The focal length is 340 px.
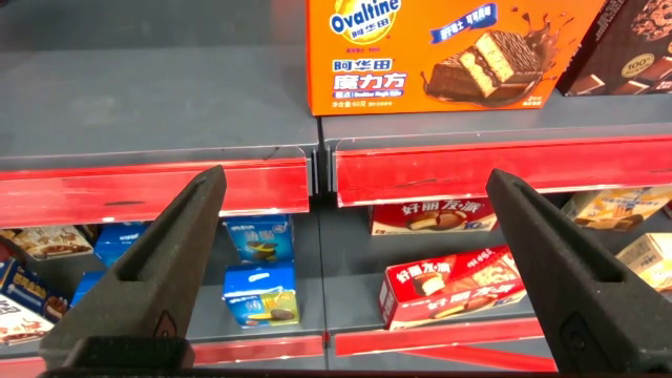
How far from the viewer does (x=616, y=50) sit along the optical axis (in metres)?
0.23

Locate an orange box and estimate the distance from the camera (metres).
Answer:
[441, 53], 0.217 metres

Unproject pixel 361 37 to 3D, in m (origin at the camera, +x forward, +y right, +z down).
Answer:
(0.205, 0.017, -0.091)

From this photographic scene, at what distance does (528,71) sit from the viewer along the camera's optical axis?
0.23m

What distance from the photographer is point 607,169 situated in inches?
9.85

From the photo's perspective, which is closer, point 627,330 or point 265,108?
point 627,330

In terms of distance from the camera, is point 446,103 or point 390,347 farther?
point 390,347

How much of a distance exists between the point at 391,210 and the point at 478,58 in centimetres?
40.3

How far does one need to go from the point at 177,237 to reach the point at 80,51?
1.067 feet

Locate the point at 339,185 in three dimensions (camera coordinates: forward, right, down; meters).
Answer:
(0.242, 0.004, -0.002)

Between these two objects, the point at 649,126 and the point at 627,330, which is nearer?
the point at 627,330

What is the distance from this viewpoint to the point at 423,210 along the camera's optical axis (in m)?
0.61

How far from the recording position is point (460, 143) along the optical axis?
0.24 metres

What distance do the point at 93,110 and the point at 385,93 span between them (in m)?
0.22

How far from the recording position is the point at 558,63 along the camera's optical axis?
226mm

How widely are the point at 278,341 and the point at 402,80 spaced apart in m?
0.49

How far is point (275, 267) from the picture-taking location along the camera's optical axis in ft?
1.59

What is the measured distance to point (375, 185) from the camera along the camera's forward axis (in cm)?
24.5
